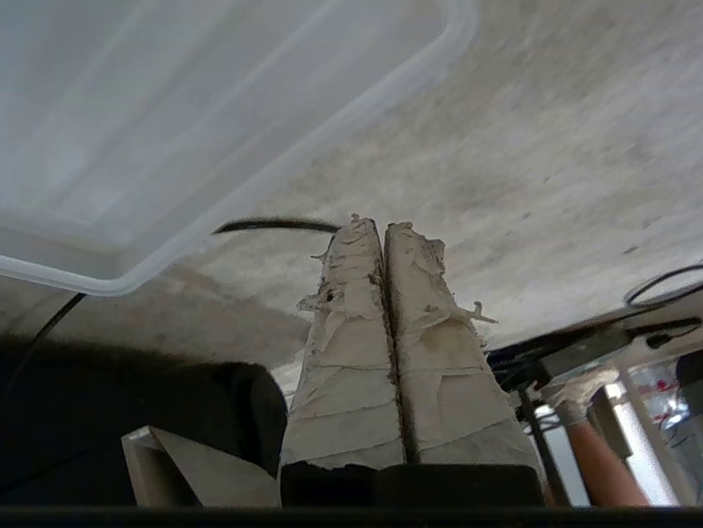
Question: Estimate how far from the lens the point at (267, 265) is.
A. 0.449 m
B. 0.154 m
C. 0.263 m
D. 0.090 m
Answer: A.

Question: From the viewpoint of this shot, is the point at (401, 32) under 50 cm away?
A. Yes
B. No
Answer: A.

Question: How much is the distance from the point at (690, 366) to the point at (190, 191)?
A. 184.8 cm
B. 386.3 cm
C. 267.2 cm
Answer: A.

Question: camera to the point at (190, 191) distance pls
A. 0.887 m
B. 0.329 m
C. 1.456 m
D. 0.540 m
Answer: B.

